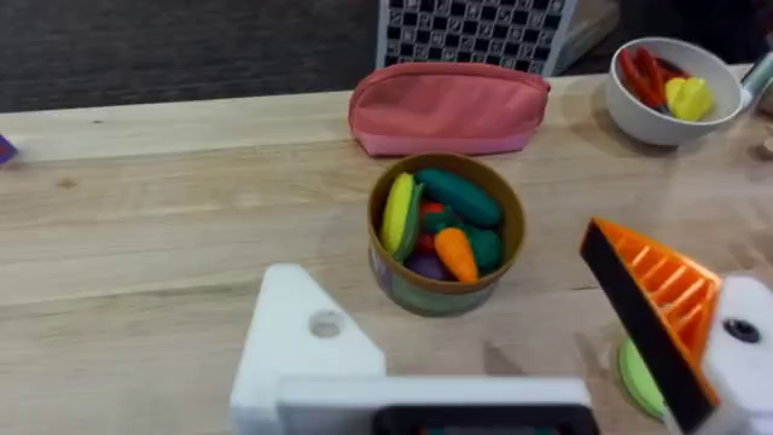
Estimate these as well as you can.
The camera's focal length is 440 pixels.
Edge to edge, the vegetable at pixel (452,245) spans 2.7 centimetres.
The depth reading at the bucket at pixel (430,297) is 39.9 centimetres.
